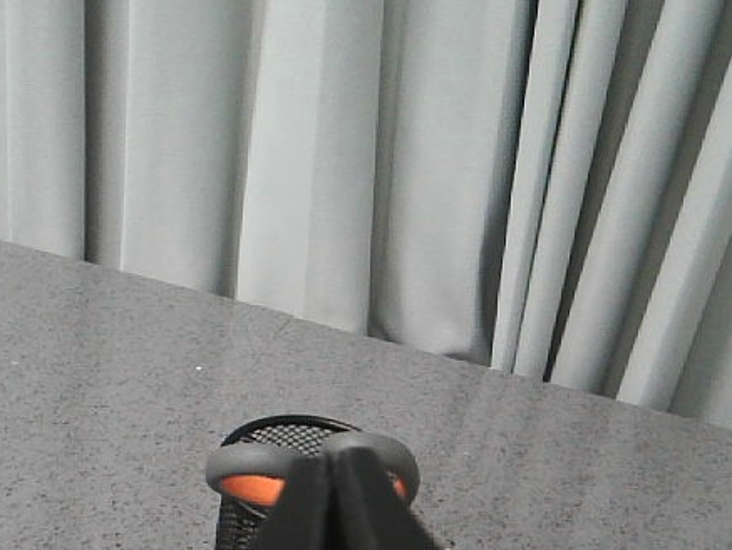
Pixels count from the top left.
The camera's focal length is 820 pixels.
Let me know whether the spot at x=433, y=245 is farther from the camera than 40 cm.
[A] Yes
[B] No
A
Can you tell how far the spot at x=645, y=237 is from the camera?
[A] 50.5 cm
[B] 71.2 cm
B
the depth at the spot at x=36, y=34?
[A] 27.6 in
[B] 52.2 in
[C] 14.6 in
A
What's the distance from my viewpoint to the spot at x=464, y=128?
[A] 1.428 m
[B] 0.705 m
B
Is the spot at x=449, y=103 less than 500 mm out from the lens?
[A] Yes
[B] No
B
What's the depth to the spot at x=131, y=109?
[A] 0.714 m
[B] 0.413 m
A
